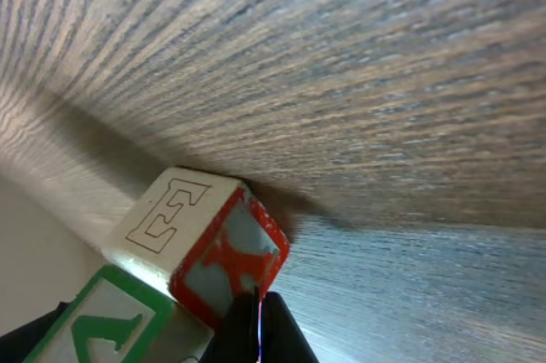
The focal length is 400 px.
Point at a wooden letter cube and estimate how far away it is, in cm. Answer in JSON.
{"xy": [197, 242], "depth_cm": 8.7}
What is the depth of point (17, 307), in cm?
58.1
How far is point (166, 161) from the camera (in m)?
0.116
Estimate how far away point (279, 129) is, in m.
0.070
